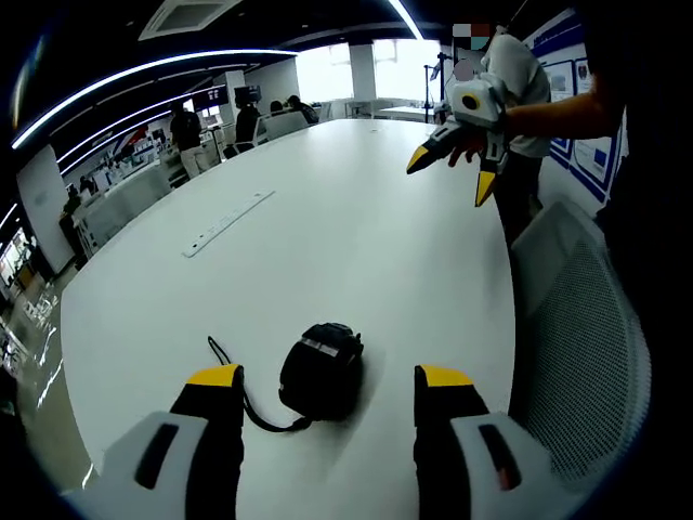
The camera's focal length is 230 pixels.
Query: Camera distance of the tape measure at (322, 372)? In feet, please. Number only.
Result: 0.5
Query: How far is point (297, 74) from where the picture was taken? In feet, please. Number only.
Result: 15.0
Query: Which sits in front relative to the camera, point (475, 274) or point (186, 113)?
Result: point (475, 274)
Query: Depth of point (156, 178) from the viewer? In feet, please. Number only.
Result: 2.4
Query: Could you figure out which of point (409, 106) and point (260, 143) is farther away?
Result: point (409, 106)
Query: Tell me the distance between the camera and point (447, 166). In feet, please. Number only.
Result: 2.2
Query: How far does the tape measure at (322, 372) sit from point (447, 166)? In feet, please. Number only.
Result: 2.6
Query: I want to know how far point (409, 106) is from point (260, 143). In feet, please. Number only.
Result: 11.8
